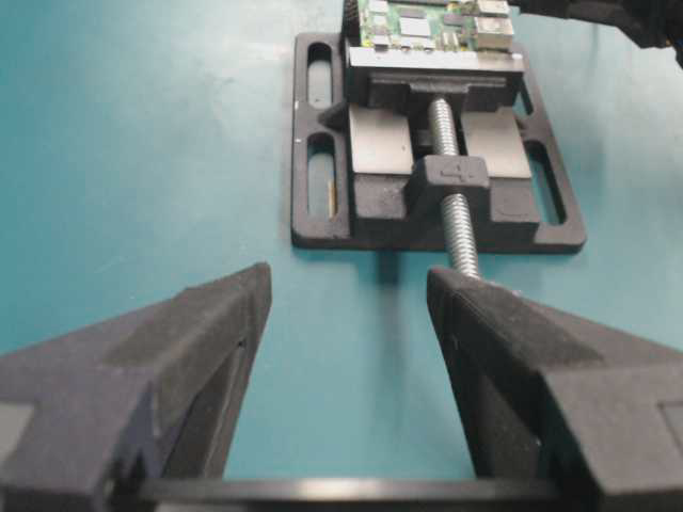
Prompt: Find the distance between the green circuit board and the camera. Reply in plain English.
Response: 41 cm from the camera.

